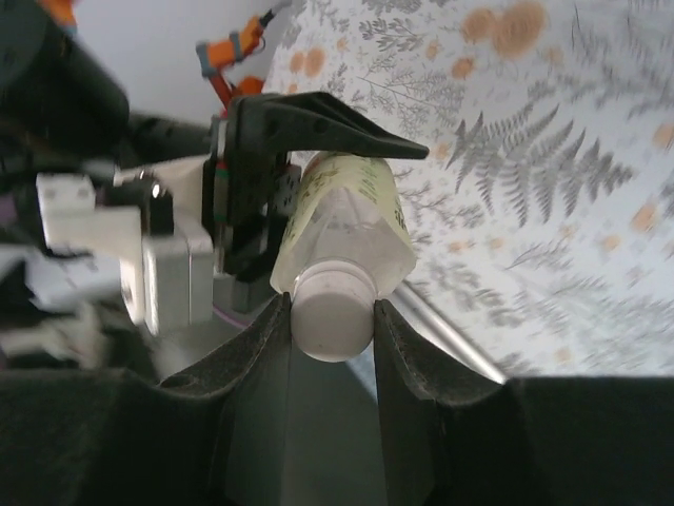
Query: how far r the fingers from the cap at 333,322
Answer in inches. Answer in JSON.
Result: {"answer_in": 0.4}
